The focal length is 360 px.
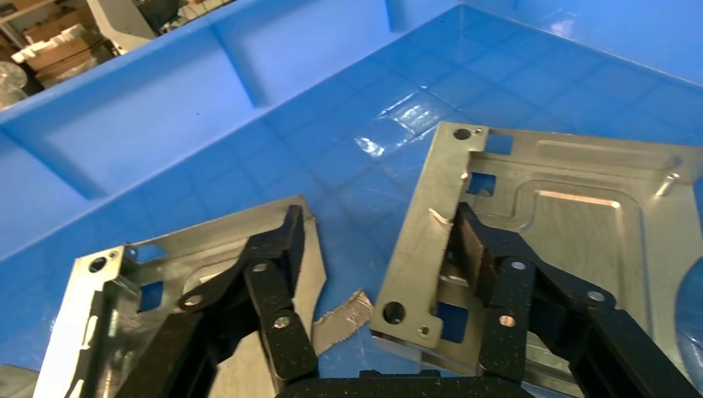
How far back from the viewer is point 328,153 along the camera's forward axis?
0.791 feet

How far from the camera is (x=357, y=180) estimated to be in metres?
0.22

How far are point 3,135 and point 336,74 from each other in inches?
8.48

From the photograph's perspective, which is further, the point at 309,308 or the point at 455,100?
the point at 455,100

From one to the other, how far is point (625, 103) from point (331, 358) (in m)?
0.23

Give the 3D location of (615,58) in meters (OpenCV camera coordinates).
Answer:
(0.179, -0.099, 0.244)

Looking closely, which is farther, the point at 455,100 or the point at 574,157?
the point at 455,100

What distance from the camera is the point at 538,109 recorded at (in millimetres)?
229

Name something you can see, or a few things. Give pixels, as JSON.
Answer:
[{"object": "shiny silver plate", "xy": [571, 215]}]

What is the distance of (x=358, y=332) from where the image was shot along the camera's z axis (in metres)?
0.17

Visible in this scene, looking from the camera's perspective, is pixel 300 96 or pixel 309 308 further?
pixel 300 96

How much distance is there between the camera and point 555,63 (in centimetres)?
25.2

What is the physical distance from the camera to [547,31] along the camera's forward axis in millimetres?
274

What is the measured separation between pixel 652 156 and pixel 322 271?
17.5 cm

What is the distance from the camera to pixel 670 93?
217mm

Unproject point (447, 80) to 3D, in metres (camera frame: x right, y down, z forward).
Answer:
(0.069, -0.090, 0.263)

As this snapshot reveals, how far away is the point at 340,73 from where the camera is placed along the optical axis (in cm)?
29.3
